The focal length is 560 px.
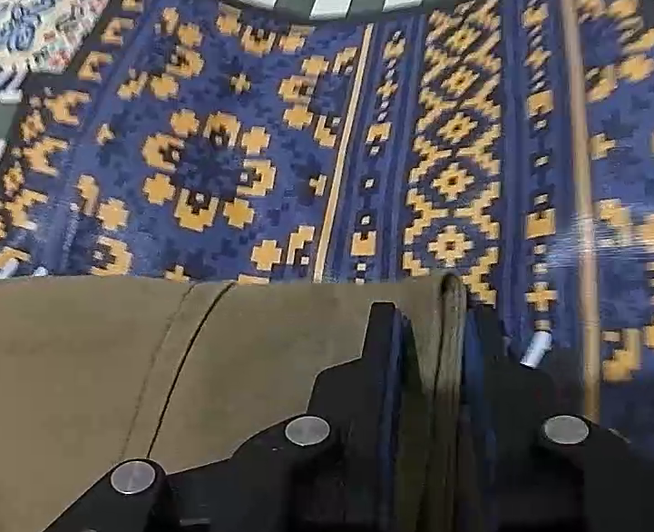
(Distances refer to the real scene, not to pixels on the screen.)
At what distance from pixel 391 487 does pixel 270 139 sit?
125 millimetres

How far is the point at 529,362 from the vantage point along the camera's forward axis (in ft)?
0.37

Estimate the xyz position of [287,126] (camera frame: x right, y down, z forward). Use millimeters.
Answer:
(-13, -44, 175)

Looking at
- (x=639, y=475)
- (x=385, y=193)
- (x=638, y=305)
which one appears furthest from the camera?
(x=385, y=193)

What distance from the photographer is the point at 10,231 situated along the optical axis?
151 millimetres

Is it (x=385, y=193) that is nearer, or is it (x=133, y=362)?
(x=133, y=362)

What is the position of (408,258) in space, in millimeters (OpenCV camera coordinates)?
(21, -2, 143)

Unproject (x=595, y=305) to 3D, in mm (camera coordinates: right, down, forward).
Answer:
(57, 10, 110)

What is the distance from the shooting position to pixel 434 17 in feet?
0.57

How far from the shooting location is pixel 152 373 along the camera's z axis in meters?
0.12

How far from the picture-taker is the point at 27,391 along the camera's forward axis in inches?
4.63

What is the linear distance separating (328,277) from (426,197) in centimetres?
3.4

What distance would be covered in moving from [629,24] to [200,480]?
0.15 meters

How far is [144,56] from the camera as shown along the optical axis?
6.90 inches

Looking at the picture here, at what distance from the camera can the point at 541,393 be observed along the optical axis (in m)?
0.09

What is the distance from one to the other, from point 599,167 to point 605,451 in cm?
7.8

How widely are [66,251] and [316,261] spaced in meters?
0.07

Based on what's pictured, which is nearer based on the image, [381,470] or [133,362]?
[381,470]

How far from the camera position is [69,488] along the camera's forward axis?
0.354ft

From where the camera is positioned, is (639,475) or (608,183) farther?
(608,183)

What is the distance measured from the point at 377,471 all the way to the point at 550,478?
0.95 inches

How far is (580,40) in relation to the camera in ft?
0.46

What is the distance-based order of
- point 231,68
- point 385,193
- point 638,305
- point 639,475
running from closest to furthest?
point 639,475 → point 638,305 → point 385,193 → point 231,68
